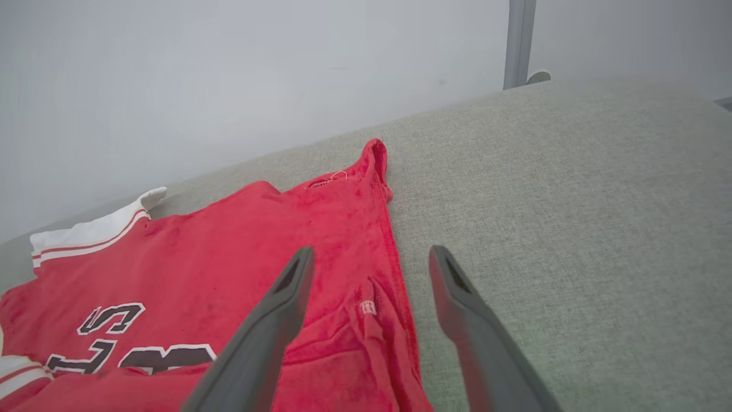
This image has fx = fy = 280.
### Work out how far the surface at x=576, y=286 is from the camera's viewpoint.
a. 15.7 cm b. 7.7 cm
a

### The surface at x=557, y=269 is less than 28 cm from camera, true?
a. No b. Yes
b

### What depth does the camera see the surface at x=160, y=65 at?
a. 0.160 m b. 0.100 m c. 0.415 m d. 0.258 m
c

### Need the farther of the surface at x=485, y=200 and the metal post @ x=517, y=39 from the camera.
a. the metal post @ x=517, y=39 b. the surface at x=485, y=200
a

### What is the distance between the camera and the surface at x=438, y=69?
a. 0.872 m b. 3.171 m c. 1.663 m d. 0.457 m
d

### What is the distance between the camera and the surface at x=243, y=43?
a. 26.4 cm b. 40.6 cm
b

